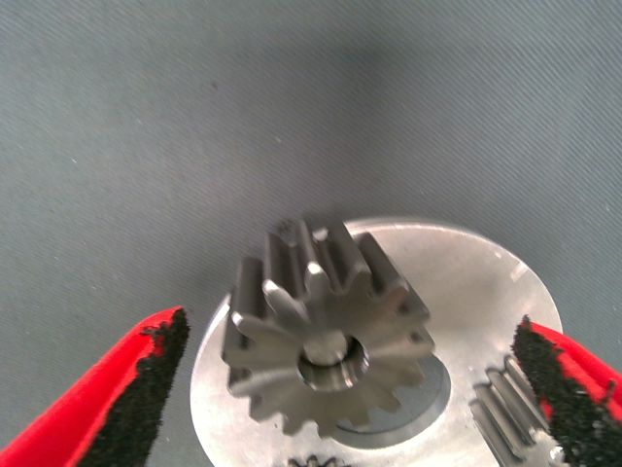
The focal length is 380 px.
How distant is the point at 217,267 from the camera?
0.12 metres

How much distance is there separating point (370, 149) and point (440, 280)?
0.148 ft

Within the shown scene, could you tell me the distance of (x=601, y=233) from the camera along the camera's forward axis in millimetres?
131

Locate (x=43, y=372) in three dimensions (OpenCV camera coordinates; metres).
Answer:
(-0.093, 0.045, 0.128)

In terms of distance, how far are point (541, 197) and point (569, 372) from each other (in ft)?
0.22

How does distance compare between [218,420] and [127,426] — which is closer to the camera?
[127,426]

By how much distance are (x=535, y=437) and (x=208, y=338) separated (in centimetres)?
10.6

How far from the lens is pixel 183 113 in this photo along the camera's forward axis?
0.10m

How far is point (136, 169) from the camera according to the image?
10.6 centimetres

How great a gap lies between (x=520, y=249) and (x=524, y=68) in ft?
0.19

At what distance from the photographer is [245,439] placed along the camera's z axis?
13.5 cm

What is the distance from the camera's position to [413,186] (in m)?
0.12

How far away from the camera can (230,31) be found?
95 millimetres

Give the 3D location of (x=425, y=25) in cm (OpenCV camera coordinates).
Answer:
(2.9, -5.7, 10.0)

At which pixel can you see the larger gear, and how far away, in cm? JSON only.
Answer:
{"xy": [326, 341], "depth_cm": 8.2}

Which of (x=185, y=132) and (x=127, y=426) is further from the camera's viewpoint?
(x=185, y=132)

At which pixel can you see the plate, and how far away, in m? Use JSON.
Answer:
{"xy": [466, 282], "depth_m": 0.117}

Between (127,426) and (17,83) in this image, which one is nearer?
(127,426)

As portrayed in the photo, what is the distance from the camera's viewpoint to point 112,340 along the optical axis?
125mm
